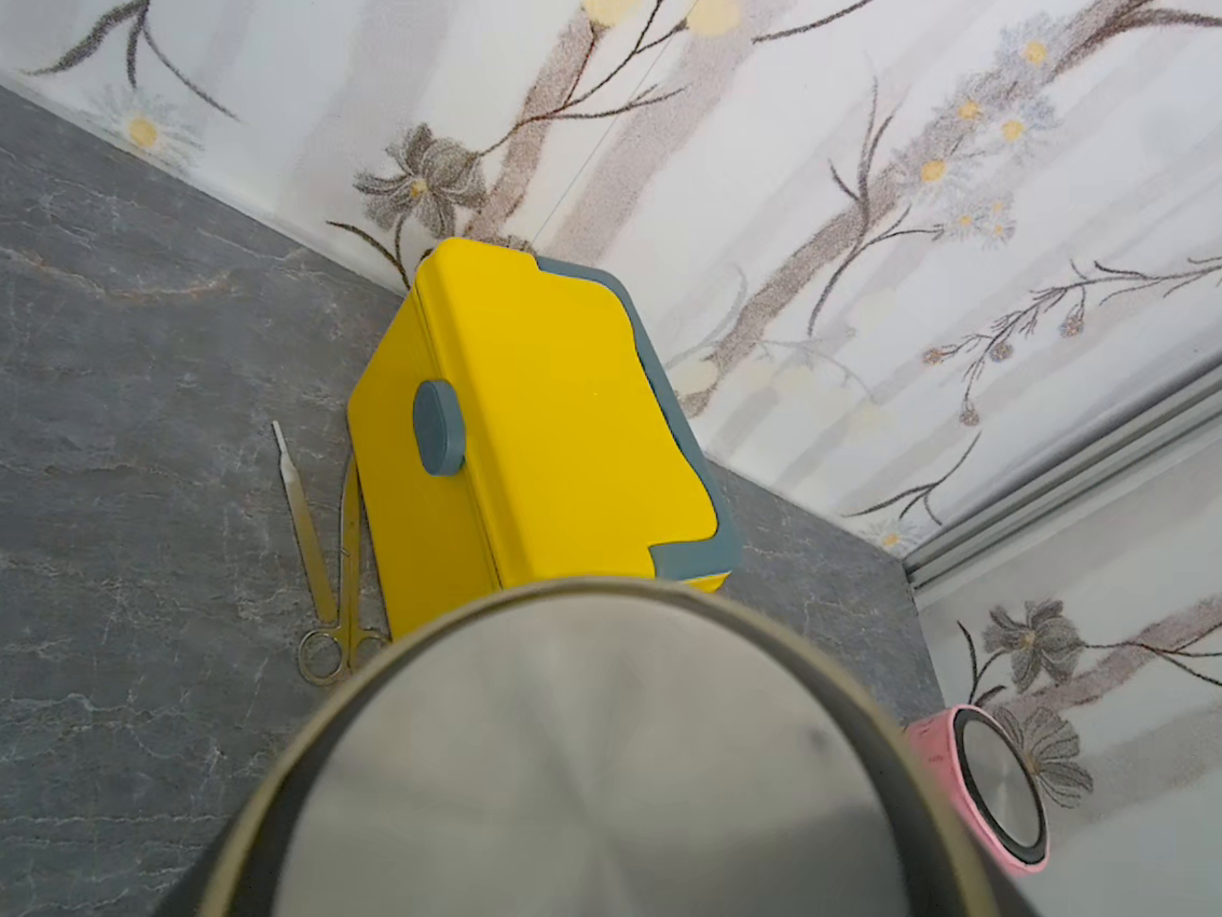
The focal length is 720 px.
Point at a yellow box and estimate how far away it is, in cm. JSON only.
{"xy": [532, 465], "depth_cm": 34.3}
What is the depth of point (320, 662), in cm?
37.6
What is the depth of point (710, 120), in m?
0.532
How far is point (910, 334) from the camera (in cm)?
65.6
